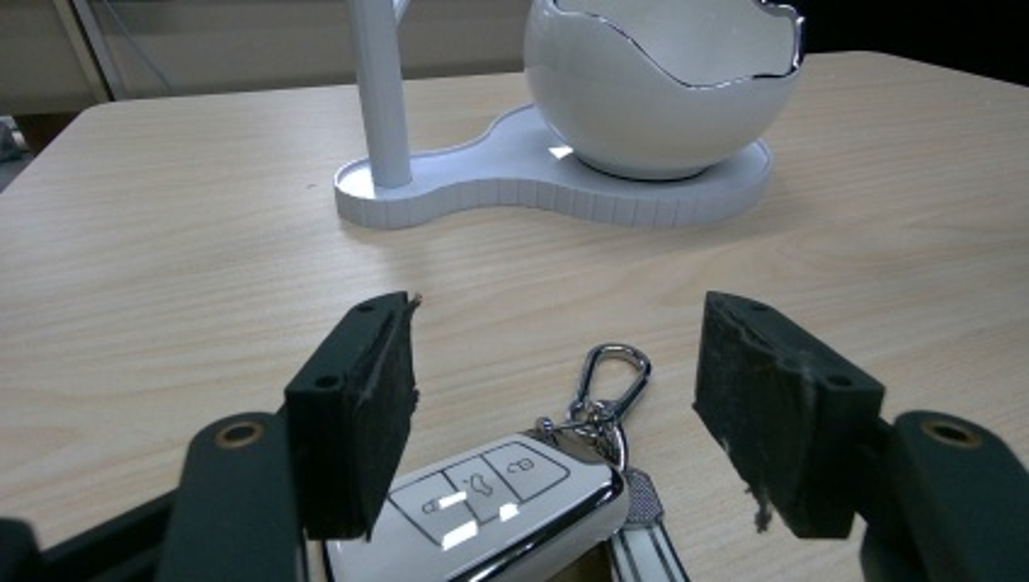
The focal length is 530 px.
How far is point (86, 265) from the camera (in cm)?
21.9
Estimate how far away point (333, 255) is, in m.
0.231
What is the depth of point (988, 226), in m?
0.271
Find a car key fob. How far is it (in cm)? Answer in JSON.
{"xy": [493, 515], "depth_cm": 10.9}
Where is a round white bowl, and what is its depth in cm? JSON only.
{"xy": [663, 76], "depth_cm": 21.5}
